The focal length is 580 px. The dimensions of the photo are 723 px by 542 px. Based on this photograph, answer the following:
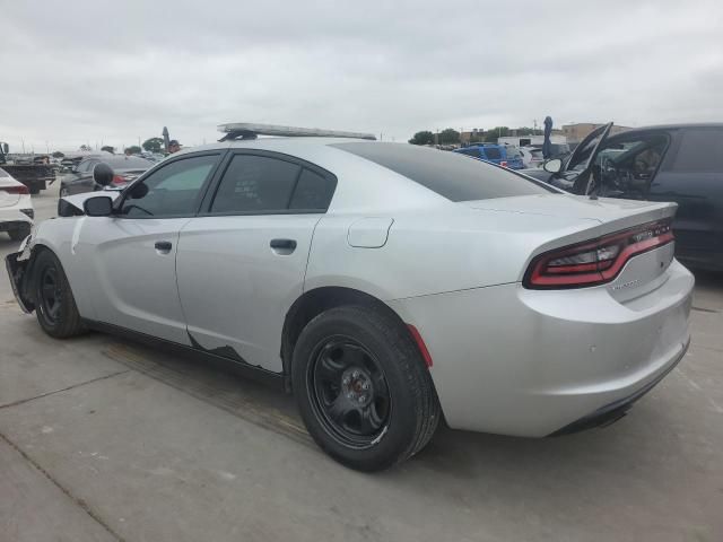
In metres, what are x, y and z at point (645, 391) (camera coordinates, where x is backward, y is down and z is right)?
(-2.20, 0.46, 1.09)

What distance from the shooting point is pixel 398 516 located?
2.22 m

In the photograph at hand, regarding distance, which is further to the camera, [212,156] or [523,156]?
[523,156]

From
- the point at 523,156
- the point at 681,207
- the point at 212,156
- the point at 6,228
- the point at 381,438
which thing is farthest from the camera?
the point at 523,156

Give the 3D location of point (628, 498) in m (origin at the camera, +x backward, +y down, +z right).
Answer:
(-2.31, 0.91, 1.07)

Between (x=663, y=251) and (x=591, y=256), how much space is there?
67 centimetres

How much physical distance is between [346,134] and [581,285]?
7.29 feet

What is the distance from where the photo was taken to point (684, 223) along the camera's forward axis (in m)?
5.47

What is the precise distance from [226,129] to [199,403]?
62.3 inches

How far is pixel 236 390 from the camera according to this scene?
11.3 feet

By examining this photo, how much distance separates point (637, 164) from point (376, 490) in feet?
16.8

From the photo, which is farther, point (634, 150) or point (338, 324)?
point (634, 150)

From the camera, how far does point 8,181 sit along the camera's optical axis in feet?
29.8

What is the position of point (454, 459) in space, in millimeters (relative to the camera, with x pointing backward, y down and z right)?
(-2645, 864, 428)

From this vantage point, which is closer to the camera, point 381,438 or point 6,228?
point 381,438

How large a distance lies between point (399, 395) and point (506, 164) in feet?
60.3

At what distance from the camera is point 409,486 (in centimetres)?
242

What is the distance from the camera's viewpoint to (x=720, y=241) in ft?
17.3

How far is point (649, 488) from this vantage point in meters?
2.38

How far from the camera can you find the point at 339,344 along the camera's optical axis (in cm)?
248

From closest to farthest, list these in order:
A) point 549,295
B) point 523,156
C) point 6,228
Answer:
point 549,295 → point 6,228 → point 523,156

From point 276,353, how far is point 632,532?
1.65m

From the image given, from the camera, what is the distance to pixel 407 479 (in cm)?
247
